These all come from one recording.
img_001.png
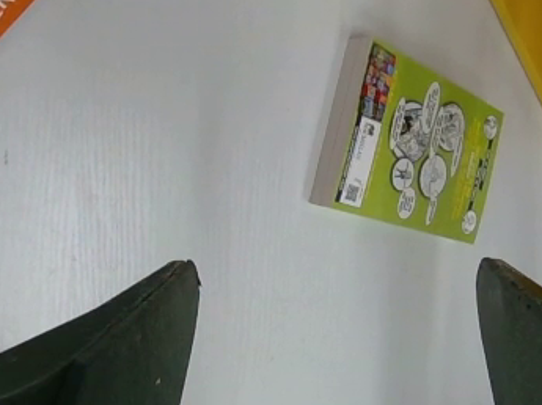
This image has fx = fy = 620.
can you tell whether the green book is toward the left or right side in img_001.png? right
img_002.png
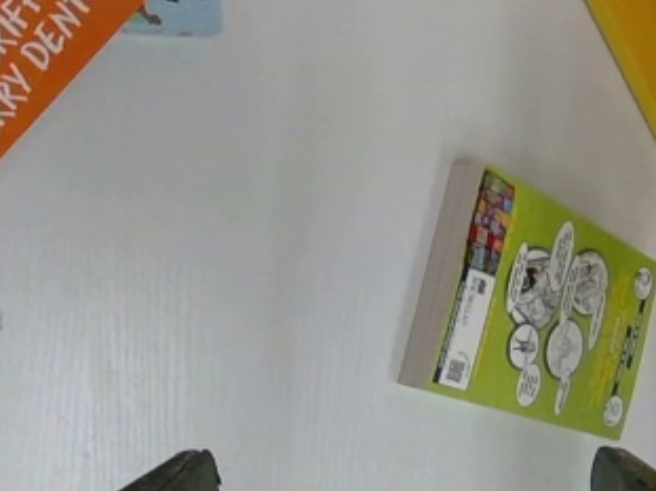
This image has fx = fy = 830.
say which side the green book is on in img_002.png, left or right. right
